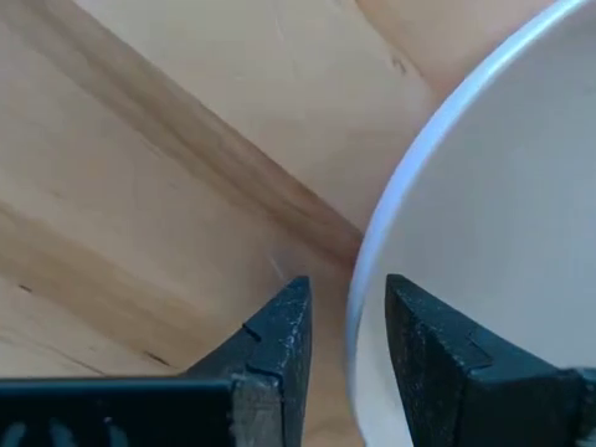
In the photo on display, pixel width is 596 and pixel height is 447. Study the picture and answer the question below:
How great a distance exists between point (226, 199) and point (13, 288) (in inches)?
2.16

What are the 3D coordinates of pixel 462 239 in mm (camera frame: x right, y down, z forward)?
(48, 5, 117)

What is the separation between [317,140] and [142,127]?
4.0 centimetres

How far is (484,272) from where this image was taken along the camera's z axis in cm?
12.4

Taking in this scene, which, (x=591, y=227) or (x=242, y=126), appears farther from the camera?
(x=591, y=227)

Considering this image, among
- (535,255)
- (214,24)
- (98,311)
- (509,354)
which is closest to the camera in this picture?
(509,354)

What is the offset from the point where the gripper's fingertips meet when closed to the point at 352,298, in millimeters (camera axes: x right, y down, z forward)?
(0, 2, 3)

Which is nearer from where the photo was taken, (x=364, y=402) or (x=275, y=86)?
(x=275, y=86)

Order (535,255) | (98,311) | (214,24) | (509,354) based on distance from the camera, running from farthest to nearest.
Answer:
(535,255) → (98,311) → (214,24) → (509,354)

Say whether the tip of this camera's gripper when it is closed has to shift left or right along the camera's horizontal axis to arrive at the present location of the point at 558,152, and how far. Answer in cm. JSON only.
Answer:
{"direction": "right", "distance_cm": 6.0}

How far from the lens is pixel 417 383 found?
81 millimetres

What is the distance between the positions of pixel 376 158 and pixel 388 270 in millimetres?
32

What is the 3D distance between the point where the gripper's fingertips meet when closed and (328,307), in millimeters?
15

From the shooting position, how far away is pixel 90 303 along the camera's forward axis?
10.4cm

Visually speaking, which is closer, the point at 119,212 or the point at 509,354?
the point at 509,354

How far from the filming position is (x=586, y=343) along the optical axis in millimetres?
147

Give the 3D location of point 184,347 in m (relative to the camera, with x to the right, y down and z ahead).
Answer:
(-0.032, 0.035, 0.115)

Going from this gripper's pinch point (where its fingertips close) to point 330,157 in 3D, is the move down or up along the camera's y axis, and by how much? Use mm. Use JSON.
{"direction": "up", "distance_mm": 35}

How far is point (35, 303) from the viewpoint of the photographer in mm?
101

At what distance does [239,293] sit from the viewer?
0.112 m

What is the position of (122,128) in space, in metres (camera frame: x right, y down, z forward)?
(-0.038, -0.021, 0.089)

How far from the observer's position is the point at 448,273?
0.120m

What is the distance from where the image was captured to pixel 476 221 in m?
0.116

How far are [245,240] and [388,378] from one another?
0.067m

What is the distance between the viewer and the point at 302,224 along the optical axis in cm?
10.7

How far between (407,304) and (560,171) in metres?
0.070
